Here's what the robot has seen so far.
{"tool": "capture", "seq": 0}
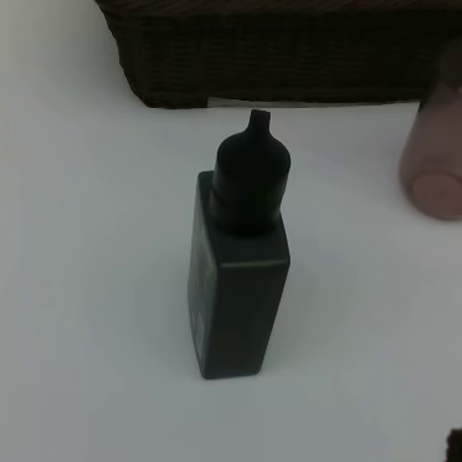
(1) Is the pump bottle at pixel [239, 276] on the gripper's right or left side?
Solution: right
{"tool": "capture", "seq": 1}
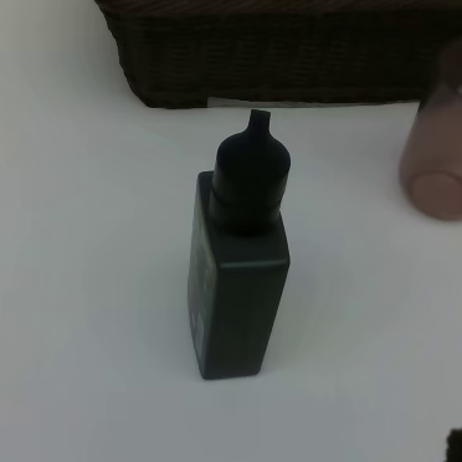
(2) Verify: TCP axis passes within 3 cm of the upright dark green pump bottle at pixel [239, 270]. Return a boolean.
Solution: false
